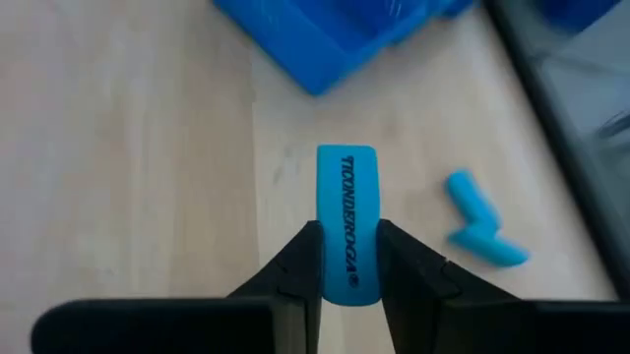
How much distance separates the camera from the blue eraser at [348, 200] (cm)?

The blue eraser at [348, 200] sits 10.4 cm from the camera.

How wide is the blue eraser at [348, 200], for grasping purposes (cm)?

To fit around the blue eraser at [348, 200], the fingers should spread 1.7 cm.

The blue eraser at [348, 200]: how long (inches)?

Based on the photo, the length of the blue eraser at [348, 200] is estimated at 2.1 in.

